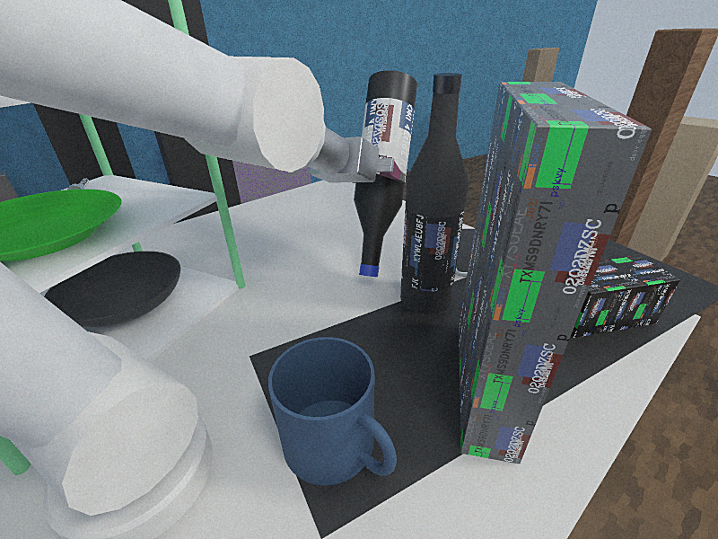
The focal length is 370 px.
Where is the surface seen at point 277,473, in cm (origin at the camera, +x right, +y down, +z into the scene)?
(-7.5, 19.0, 34.5)

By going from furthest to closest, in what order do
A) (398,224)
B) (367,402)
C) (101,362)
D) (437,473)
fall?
(398,224) > (437,473) > (367,402) > (101,362)

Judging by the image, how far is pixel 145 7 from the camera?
1298 millimetres

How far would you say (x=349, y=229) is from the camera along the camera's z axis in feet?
2.50

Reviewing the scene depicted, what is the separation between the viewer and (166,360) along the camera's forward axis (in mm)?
466

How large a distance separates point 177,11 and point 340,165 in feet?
0.77

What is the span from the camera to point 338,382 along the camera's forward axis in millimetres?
388

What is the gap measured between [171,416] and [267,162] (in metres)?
0.22

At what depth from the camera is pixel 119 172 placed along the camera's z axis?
2018 mm

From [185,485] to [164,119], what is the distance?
288mm

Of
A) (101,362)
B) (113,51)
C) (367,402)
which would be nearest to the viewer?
(113,51)

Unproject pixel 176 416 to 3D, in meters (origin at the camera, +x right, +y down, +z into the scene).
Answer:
(-0.143, 0.115, 0.291)

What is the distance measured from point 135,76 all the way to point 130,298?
422mm

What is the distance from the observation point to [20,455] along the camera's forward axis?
34.5 cm

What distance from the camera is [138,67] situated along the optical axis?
8.92 inches

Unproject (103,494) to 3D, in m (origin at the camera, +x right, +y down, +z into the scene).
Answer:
(-0.175, 0.154, 0.255)

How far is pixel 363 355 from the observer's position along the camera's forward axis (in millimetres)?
341

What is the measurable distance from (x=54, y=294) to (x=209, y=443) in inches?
13.80

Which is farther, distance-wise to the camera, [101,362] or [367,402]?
[367,402]

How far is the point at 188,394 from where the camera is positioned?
29.6 centimetres

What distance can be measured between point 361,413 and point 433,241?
24.3cm

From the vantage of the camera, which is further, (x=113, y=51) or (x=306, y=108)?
(x=306, y=108)

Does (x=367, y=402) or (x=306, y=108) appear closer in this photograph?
(x=367, y=402)
